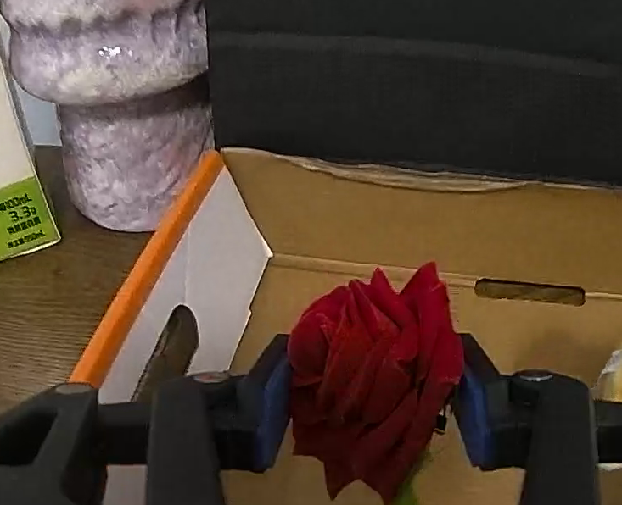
> Is the surface at (x=465, y=485) at less than 40 cm from the camera? Yes or no?
yes
> How far is the surface at (x=540, y=132) from me, looking through this camera?
26.8 cm
> Depth to the surface at (x=142, y=180), please.
34.1 cm
> what is distance of the surface at (x=553, y=427) to the camera
8.5 cm
